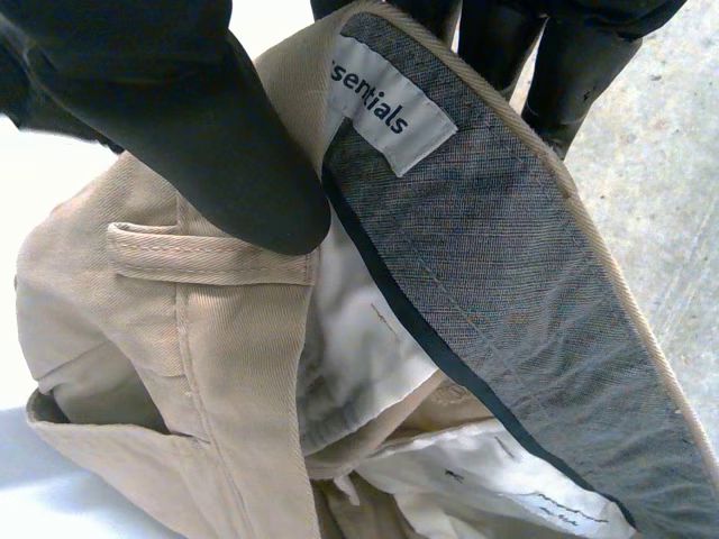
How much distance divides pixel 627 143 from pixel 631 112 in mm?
43

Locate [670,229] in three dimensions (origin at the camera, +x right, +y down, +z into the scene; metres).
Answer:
(0.412, -0.048, 0.574)

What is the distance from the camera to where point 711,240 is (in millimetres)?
545

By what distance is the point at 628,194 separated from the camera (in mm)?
608

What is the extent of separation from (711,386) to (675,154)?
11.71 inches

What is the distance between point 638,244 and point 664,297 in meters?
0.076

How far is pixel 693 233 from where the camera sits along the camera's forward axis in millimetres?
558

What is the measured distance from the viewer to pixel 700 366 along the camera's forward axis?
1.778ft

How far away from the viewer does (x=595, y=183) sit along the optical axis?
636 mm

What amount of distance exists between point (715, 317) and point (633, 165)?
0.221 m

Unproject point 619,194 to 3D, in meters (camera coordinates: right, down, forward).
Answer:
(0.370, -0.100, 0.615)

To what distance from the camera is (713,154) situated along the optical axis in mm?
550

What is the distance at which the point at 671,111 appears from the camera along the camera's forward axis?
22.94 inches

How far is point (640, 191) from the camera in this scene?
59.9 cm
